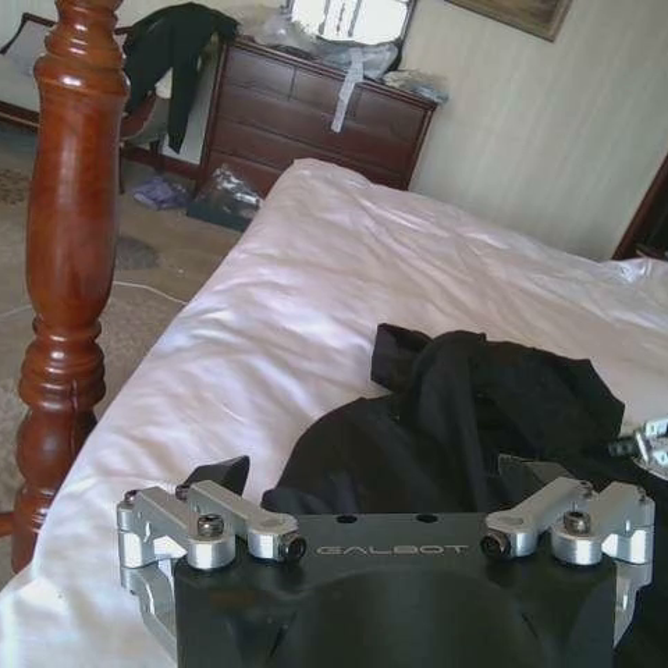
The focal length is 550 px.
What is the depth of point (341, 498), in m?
0.351
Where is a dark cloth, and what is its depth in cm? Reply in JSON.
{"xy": [171, 35], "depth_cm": 245.6}
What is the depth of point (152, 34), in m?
2.476
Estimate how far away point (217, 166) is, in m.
3.035
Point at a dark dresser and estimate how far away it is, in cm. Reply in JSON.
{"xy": [274, 103], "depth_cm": 289.1}
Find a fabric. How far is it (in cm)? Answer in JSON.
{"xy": [341, 253], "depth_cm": 94.3}
